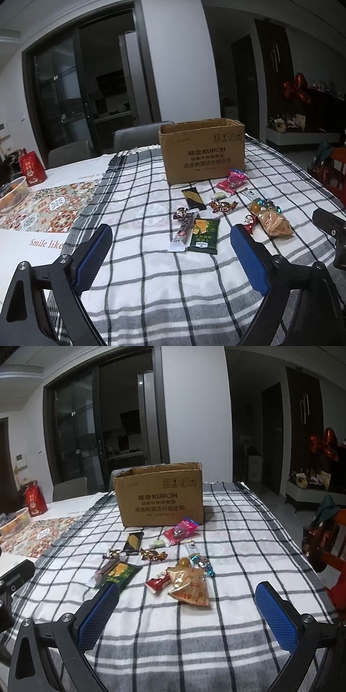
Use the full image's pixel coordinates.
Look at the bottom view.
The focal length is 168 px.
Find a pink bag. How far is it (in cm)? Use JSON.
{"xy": [180, 531], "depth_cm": 40.2}
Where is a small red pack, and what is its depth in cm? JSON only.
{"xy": [159, 582], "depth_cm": 27.2}
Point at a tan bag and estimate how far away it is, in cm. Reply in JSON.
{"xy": [191, 586], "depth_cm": 23.7}
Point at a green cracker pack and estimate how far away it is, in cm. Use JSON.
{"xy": [121, 575], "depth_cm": 29.8}
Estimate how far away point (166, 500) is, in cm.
42.1
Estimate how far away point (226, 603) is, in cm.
24.4
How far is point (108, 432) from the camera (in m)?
3.17
